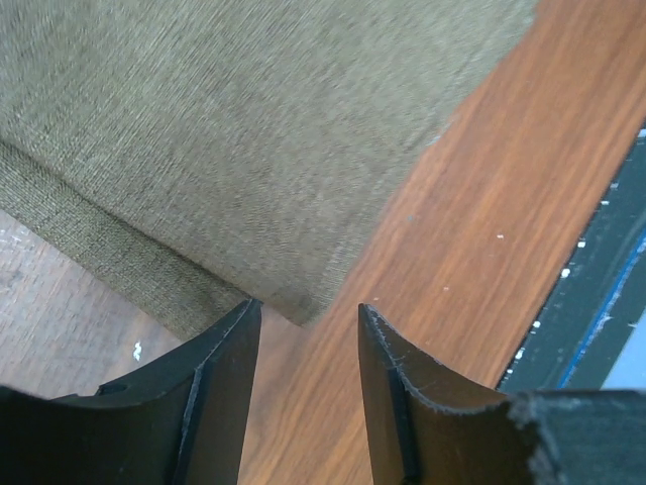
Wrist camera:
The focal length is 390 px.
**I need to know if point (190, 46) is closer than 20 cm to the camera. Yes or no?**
Yes

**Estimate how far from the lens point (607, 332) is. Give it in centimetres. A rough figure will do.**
31 cm

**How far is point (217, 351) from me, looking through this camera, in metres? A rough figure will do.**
0.09 m

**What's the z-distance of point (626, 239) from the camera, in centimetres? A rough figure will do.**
30 cm

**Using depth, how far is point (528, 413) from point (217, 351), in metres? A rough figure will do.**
0.08 m

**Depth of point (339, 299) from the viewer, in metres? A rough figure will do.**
0.20 m

